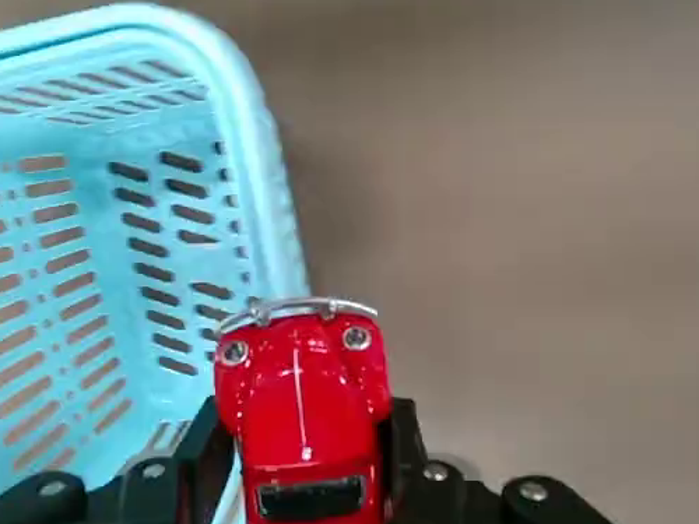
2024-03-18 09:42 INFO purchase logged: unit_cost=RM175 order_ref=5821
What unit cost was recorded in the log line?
The recorded unit cost was RM175.
how far away is pixel column 435, row 429 from the camera in this shot
(in millimeters) Number only.
466
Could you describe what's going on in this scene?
A shiny red toy car is held between the black fingers of a gripper at the bottom of the view. Behind it on the left is a light blue plastic basket with slotted sides and base. The rest of the background is a plain, blurry brownish surface.
From the camera's viewpoint, is pixel column 308, row 122 closer in than pixel column 182, row 466?
nope
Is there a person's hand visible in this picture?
No, there is no hand in view.
Tell me the distance from the camera to the red toy car near column 304, row 520. (in millimeters) Number only.
126
